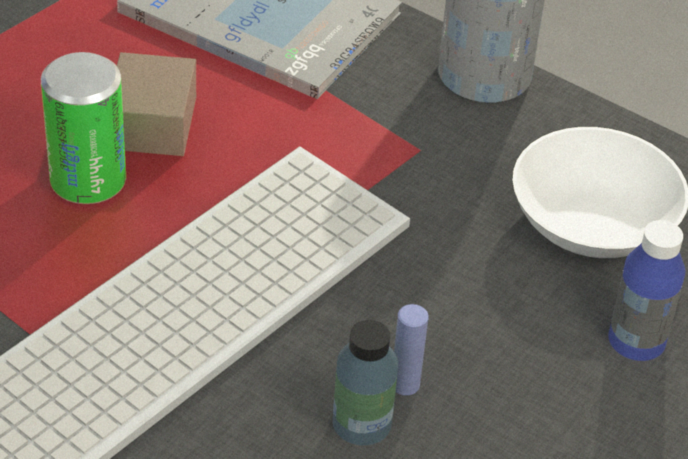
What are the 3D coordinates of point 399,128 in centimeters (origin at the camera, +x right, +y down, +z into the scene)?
(5.1, -9.3, 162.7)

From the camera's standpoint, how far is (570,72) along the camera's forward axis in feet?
9.78

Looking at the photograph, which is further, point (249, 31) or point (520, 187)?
point (249, 31)

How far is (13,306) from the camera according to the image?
1.45 metres

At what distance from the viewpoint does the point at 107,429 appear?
1.34 metres

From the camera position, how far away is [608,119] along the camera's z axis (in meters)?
1.65

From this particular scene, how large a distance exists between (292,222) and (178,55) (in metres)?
0.26

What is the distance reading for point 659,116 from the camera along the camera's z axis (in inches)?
114.61

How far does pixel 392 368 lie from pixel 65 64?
394 millimetres

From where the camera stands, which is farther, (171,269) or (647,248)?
(171,269)

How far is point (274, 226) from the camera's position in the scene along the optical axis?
4.930ft

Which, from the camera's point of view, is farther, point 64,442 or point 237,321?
point 237,321

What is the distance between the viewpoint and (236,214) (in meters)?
1.51

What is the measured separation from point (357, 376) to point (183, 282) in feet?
0.69

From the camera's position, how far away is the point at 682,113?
2919mm

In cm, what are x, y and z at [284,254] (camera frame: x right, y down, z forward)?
(-5.0, 2.1, 148.0)

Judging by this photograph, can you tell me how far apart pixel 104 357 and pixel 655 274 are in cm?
43.7
